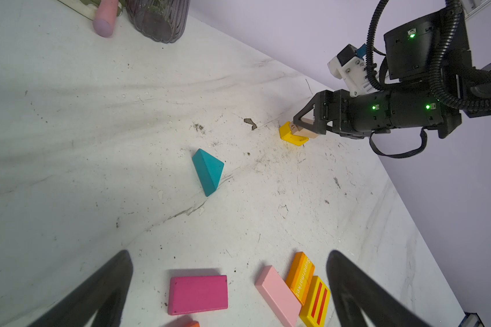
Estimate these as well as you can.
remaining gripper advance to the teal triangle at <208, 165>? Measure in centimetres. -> 16.3
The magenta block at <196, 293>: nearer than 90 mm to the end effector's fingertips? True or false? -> false
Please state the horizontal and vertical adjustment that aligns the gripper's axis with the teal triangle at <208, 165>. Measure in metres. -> 0.028 to the left, 0.044 down
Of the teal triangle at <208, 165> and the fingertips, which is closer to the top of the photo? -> the teal triangle at <208, 165>
